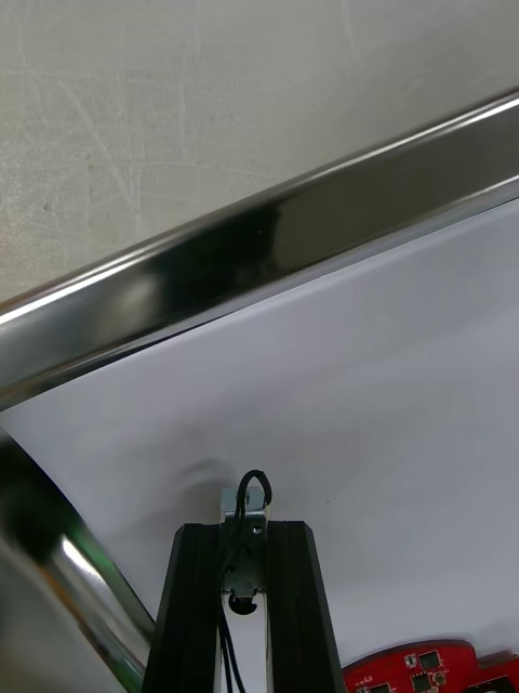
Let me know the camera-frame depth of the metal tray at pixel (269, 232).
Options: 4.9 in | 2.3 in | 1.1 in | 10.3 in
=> 2.3 in
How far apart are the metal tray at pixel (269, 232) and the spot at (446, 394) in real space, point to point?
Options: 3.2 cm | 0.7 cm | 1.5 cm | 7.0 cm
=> 7.0 cm
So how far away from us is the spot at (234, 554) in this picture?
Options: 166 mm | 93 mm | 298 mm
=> 93 mm
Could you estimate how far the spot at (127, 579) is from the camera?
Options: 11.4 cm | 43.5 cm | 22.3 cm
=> 11.4 cm
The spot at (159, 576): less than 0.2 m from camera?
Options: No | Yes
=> Yes
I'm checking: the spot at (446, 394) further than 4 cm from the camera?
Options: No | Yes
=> Yes
